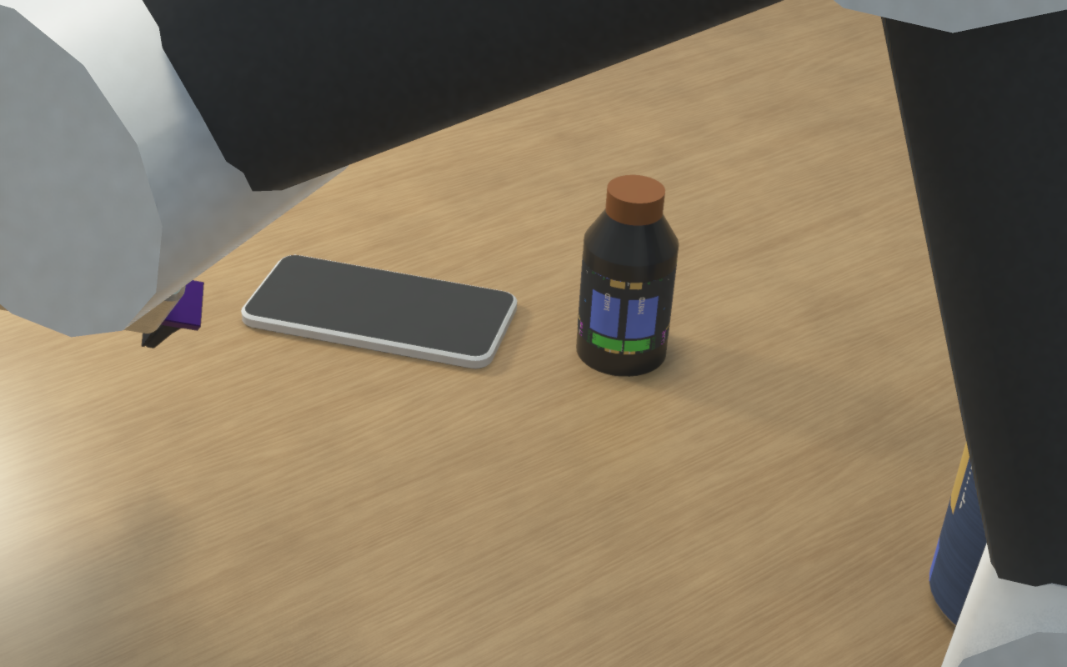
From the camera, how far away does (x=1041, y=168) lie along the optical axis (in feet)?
1.047

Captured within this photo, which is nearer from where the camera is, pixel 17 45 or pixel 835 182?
pixel 17 45

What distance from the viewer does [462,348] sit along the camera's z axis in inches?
29.77

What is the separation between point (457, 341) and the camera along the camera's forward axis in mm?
762

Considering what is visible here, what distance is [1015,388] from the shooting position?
354 mm

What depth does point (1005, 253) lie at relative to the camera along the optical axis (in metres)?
0.336

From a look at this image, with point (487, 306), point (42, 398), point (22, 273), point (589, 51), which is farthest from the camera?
point (487, 306)

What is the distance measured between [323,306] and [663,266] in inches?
7.72

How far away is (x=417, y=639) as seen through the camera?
59.5 centimetres

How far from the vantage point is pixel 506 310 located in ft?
2.587

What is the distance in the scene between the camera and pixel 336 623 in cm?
60.1

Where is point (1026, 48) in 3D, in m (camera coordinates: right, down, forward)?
(0.109, -0.063, 0.307)

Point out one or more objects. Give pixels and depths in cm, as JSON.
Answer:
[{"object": "phone", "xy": [382, 311], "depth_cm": 78.3}]

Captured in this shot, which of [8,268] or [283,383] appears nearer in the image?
[8,268]

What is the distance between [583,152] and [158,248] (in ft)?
1.990

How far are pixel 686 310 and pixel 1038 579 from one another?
43.9 cm

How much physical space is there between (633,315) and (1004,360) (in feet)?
1.267

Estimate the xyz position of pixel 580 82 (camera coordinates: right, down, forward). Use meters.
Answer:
(0.036, -0.190, 1.060)
